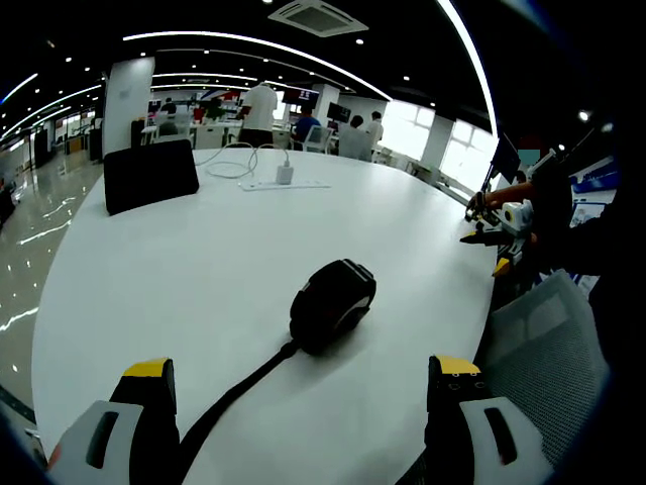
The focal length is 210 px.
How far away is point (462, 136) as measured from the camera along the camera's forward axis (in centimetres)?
365.6

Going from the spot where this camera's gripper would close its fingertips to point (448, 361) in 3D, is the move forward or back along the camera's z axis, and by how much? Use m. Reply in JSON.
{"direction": "back", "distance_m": 0.031}

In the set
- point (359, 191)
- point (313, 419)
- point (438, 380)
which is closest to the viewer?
point (438, 380)

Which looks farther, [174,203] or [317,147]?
[317,147]

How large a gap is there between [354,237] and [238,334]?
0.983ft

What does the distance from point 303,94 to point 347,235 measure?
3991 mm

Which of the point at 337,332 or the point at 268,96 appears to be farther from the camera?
the point at 268,96

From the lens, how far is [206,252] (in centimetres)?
28.9

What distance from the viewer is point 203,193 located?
444mm

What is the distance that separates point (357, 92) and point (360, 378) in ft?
23.632

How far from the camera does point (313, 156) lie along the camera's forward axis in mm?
1132

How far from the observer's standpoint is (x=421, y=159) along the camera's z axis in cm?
468.3

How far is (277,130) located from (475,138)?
4612 millimetres

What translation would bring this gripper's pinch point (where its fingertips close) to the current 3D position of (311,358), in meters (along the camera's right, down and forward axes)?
(-0.003, 0.045, 0.085)

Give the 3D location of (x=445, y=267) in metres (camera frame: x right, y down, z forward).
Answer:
(0.313, 0.025, 0.429)

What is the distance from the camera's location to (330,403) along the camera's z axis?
16.4 cm

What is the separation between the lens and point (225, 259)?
0.945ft

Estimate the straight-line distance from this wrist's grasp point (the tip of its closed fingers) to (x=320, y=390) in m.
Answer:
0.088

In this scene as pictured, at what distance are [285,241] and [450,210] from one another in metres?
1.075

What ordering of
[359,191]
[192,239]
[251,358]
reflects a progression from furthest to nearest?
[359,191] > [192,239] > [251,358]

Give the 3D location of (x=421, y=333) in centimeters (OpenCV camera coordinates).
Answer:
(15.2, 10.6, 25.4)

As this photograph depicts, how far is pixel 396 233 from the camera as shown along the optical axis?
0.499 m

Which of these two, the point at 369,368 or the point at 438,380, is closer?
the point at 438,380

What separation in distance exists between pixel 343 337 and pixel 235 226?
0.259 meters

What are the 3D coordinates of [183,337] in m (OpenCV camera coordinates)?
(-0.129, 0.082, 0.178)

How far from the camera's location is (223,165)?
657 millimetres

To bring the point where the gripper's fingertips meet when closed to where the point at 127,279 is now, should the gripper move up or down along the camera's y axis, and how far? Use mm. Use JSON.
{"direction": "up", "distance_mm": 29}
